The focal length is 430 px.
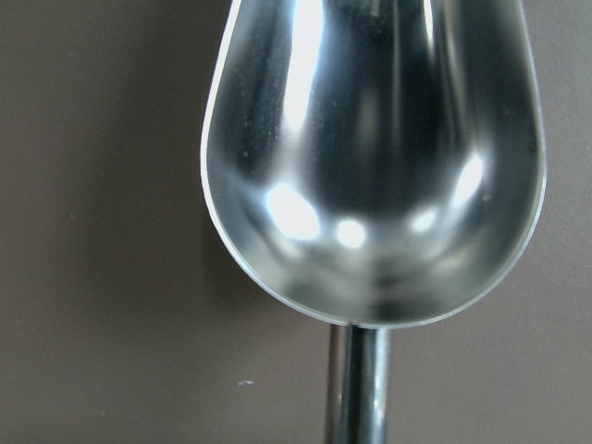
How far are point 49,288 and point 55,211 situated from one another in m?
0.030

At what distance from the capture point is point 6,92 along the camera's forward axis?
6.13 inches

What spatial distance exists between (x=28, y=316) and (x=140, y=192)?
0.066 metres

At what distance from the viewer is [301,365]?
0.558 ft

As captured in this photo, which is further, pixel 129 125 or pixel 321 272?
pixel 129 125

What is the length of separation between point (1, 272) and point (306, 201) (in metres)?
0.121

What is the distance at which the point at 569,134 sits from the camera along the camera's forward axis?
0.162 metres

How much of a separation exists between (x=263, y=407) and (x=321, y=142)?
0.107 meters

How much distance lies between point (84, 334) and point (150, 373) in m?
0.030

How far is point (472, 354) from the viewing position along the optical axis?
0.171m

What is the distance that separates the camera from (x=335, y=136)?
145 mm

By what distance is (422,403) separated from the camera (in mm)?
173

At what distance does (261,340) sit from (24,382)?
0.312 ft

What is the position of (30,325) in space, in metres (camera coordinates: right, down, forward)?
(-0.104, 0.041, 0.166)

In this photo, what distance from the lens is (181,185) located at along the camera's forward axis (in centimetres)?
16.1

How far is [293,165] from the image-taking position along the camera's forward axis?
144mm

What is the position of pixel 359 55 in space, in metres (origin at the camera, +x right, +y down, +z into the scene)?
(0.021, -0.057, 0.147)

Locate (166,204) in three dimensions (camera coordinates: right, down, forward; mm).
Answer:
(-49, -6, 162)

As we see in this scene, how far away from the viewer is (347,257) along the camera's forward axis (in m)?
0.138

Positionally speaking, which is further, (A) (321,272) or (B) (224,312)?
(B) (224,312)

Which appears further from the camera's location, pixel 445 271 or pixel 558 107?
pixel 558 107
